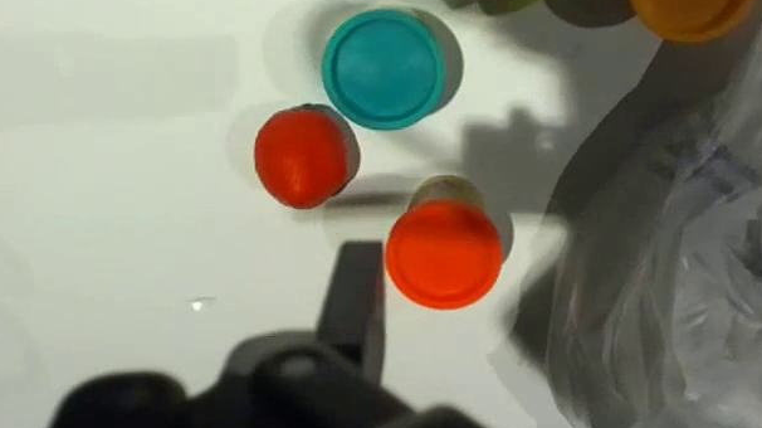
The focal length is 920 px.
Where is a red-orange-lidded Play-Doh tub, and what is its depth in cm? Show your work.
Location: (444, 256)
Edges: (401, 215), (497, 279)
Apparent size = sqrt((497 - 401)^2 + (279 - 215)^2) = 115 px
Actual size ≈ 4.7 cm
Depth = focal length * actual size / apparent size = 920 * 4.7 / 115 = 37.6 cm
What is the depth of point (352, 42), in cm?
38.2
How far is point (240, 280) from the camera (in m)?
0.47
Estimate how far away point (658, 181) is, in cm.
41.3
